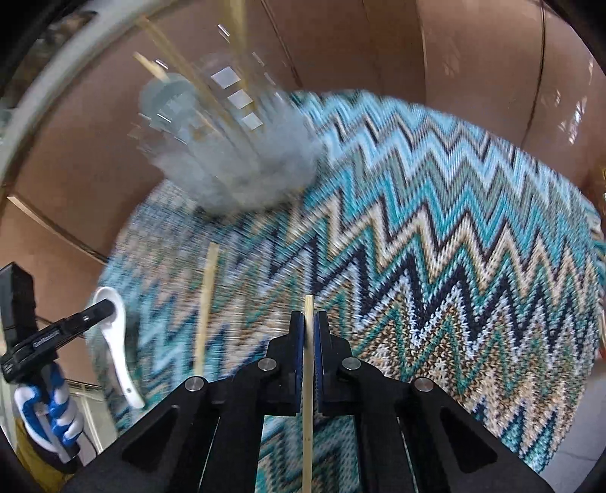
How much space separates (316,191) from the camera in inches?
8.27

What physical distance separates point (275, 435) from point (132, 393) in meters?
0.163

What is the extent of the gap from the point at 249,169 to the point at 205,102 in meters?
0.067

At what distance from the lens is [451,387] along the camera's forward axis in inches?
4.31

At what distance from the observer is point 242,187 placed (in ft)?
0.640

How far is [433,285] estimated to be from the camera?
0.143m

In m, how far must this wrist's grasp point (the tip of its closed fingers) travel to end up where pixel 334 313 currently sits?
0.033

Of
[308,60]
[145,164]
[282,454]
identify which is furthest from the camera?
[308,60]

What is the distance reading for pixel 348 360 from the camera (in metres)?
0.078

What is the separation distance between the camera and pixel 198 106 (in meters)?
0.121

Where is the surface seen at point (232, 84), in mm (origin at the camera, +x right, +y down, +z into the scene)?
(-50, -115, 117)

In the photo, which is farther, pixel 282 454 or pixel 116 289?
pixel 116 289

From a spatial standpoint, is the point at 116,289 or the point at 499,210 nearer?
the point at 499,210

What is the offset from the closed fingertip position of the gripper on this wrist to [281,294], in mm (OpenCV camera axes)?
(-22, -9, 46)

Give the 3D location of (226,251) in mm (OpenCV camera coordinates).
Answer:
(-77, -6, 211)

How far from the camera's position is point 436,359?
122 mm

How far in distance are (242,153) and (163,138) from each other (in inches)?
2.73

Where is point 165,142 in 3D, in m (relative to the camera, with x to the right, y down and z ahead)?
(-0.113, -0.092, 0.143)

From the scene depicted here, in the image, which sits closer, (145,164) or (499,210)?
(499,210)

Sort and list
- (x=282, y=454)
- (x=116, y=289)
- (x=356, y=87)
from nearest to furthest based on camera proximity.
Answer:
(x=282, y=454) → (x=116, y=289) → (x=356, y=87)

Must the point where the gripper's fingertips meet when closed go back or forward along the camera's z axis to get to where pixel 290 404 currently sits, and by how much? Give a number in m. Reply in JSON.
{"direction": "back", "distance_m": 0.067}

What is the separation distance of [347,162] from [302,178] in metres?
0.052

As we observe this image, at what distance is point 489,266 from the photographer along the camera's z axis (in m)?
0.133

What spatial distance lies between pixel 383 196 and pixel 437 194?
0.159 ft

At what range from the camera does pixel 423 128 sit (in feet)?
0.684

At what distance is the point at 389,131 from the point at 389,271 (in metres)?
0.165

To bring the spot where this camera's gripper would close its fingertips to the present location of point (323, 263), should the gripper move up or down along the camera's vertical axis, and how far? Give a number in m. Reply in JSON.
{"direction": "up", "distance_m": 0.032}
